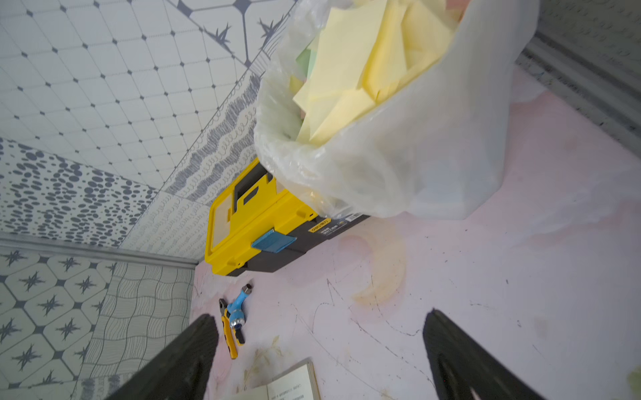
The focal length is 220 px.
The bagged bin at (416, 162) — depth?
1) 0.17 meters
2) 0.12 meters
1
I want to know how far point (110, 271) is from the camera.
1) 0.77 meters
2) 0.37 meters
1
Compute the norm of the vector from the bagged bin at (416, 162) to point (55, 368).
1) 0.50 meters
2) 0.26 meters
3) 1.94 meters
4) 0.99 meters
4
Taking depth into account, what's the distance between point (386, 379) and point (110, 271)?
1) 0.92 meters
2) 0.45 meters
1
